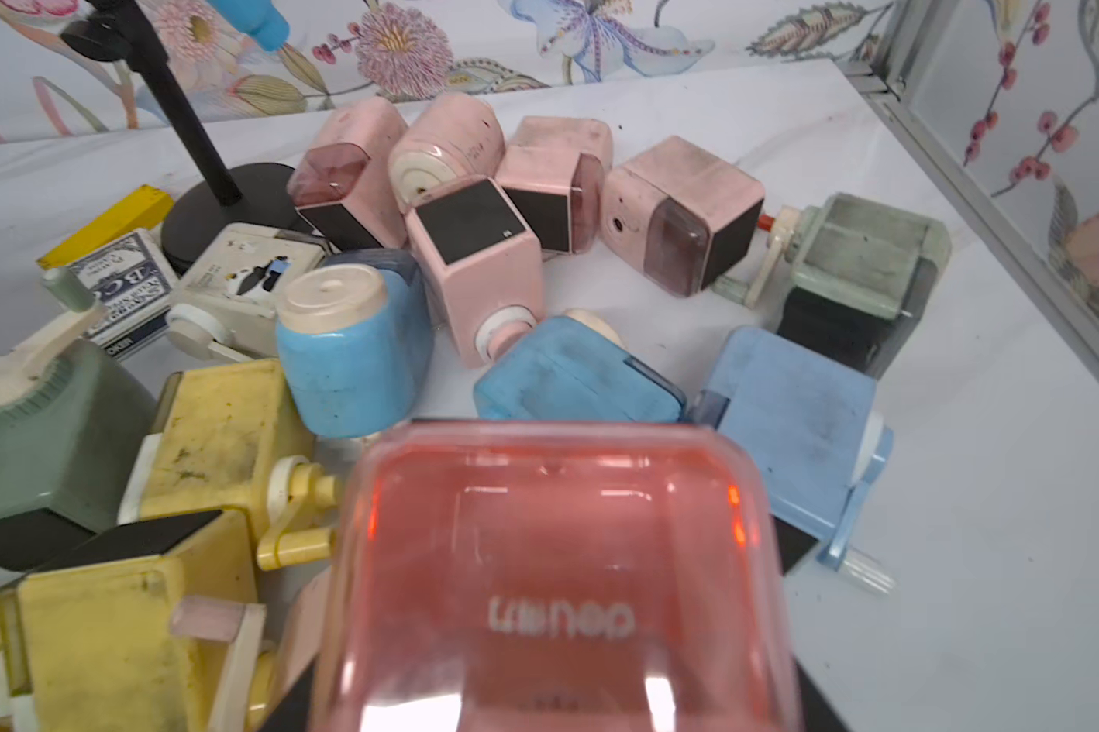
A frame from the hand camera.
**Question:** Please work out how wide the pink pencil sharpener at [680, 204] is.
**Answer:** Approx. 91 millimetres.

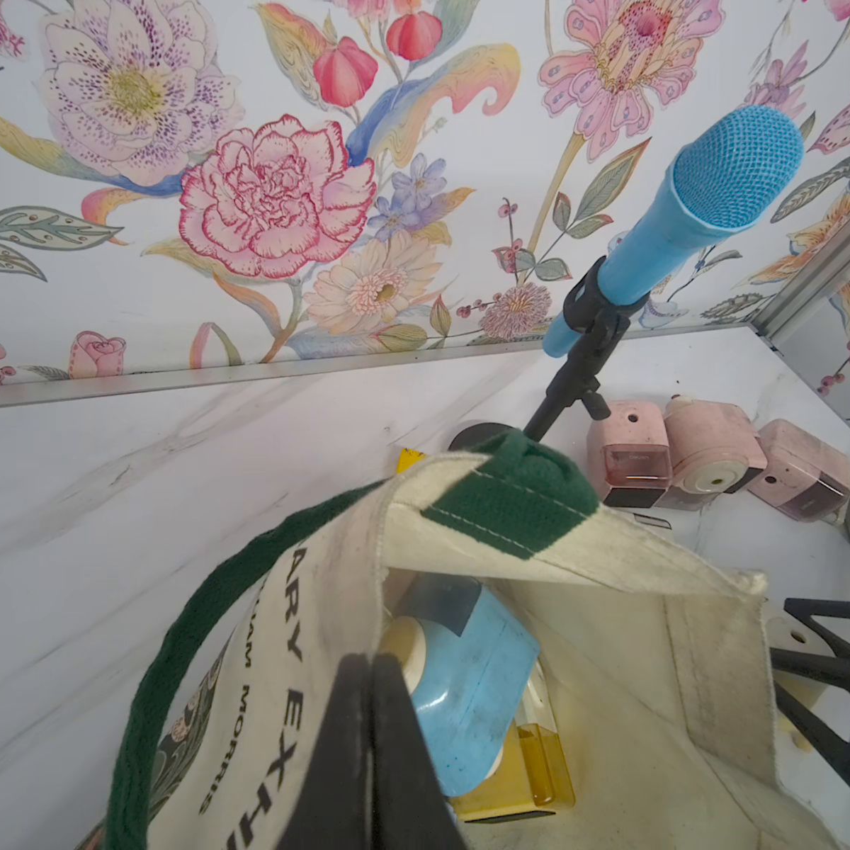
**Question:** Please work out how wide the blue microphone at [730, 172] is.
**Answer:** Approx. 41 millimetres.

